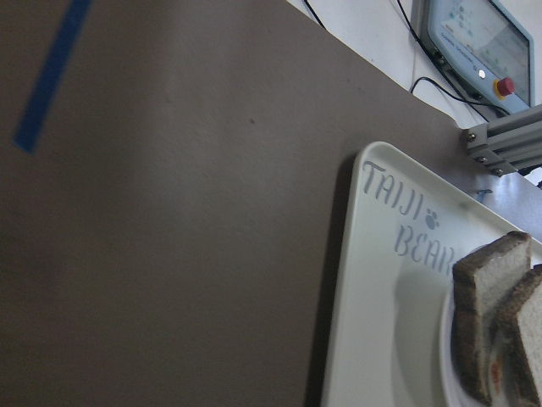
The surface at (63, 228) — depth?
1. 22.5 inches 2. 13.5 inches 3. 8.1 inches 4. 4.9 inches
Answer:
3
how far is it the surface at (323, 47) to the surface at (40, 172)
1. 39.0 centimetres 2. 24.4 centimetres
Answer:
2
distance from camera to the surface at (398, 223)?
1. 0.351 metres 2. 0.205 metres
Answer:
1
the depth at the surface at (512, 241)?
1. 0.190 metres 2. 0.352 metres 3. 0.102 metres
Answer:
2
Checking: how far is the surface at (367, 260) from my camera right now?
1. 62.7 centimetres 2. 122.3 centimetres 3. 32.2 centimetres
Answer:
3
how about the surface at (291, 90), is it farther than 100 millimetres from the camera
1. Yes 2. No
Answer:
1
